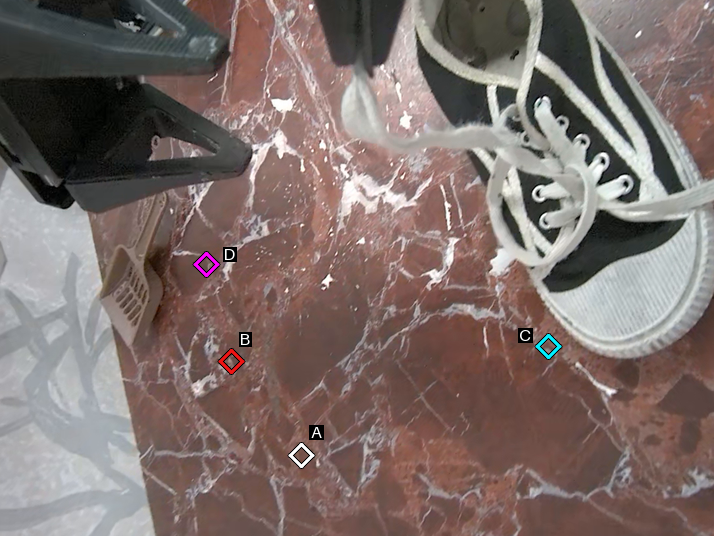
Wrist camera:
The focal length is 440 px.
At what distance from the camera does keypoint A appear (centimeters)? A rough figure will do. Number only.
43
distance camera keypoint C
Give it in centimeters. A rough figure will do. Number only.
29
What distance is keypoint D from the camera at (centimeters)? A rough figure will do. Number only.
50
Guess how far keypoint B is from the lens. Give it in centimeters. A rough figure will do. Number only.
48
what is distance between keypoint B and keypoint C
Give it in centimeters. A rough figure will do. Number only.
33
